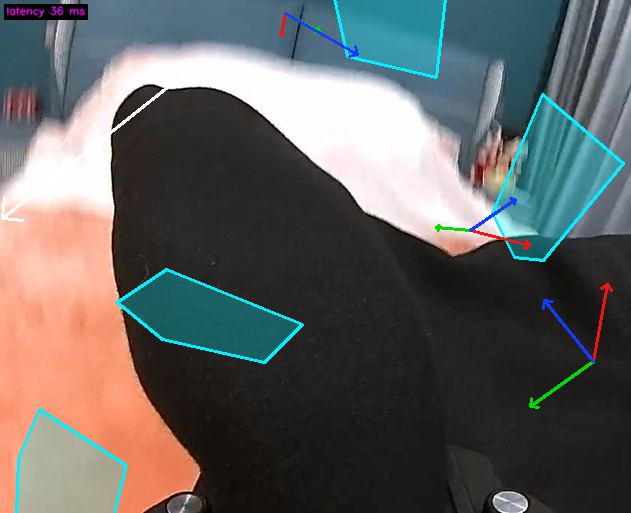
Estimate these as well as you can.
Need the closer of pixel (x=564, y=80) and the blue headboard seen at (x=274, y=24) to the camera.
the blue headboard seen at (x=274, y=24)
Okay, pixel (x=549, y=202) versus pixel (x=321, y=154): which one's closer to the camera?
pixel (x=321, y=154)
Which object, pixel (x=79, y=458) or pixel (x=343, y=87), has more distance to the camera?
pixel (x=343, y=87)
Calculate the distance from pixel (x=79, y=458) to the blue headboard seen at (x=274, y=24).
1.65 meters
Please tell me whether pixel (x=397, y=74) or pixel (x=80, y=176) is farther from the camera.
pixel (x=397, y=74)
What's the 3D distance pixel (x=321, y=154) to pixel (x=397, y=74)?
0.88 meters
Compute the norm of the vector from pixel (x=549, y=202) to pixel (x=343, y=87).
1.27 meters
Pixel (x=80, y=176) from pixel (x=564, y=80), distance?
2.16 meters
